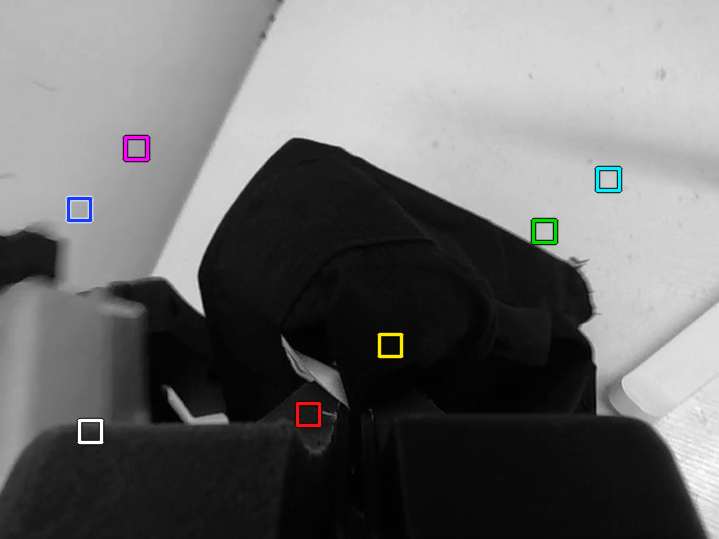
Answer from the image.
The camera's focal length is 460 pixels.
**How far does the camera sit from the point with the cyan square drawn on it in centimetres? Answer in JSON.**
{"answer_cm": 33.7}

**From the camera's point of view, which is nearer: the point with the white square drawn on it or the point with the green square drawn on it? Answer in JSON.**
{"answer": "point with the white square drawn on it"}

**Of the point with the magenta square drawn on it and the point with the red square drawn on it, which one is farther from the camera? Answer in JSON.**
{"answer": "point with the magenta square drawn on it"}

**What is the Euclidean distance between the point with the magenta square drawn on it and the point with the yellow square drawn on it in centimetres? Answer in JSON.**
{"answer_cm": 63.1}

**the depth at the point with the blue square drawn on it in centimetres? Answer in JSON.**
{"answer_cm": 59.1}

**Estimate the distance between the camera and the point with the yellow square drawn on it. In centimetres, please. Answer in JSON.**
{"answer_cm": 10.7}

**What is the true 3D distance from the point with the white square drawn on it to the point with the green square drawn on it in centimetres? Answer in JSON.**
{"answer_cm": 35.5}

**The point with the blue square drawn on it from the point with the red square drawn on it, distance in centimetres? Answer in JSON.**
{"answer_cm": 62.8}

